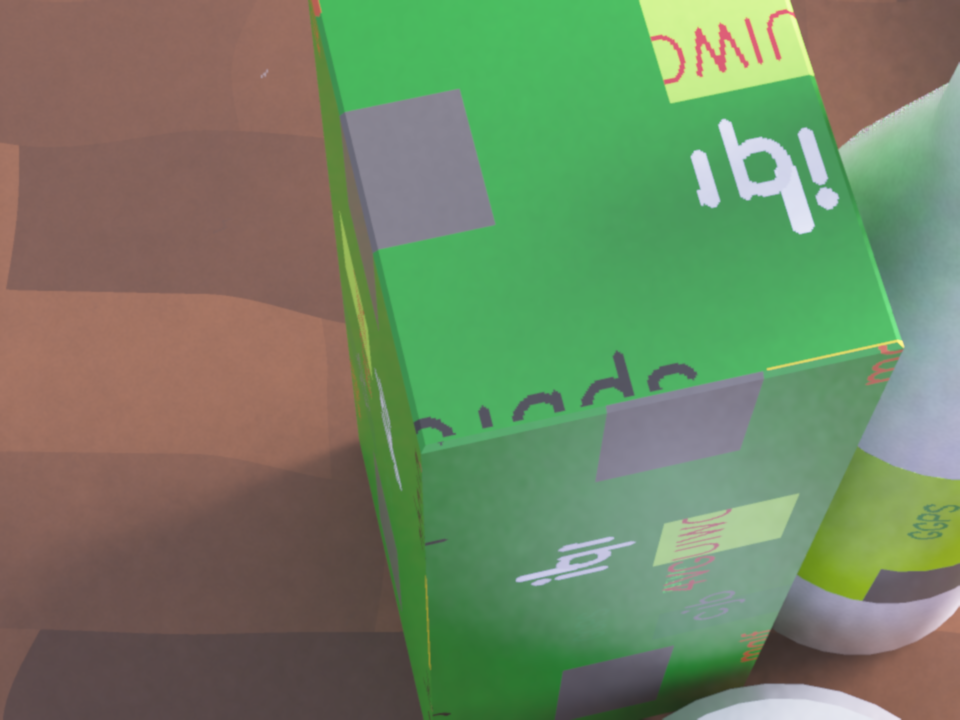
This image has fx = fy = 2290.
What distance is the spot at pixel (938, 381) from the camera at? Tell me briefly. Close to 35.9 cm.
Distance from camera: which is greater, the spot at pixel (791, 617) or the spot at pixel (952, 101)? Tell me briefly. The farther one is the spot at pixel (791, 617).
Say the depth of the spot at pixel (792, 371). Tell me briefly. Roughly 30.6 cm from the viewpoint.
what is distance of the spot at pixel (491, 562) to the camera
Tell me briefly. The depth is 35.4 cm.
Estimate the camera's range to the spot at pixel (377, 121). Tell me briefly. Somewhere near 31.9 cm.
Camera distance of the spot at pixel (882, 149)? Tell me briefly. It's roughly 35.6 cm from the lens.
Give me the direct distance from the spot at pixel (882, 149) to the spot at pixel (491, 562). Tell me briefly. Just about 8.8 cm.
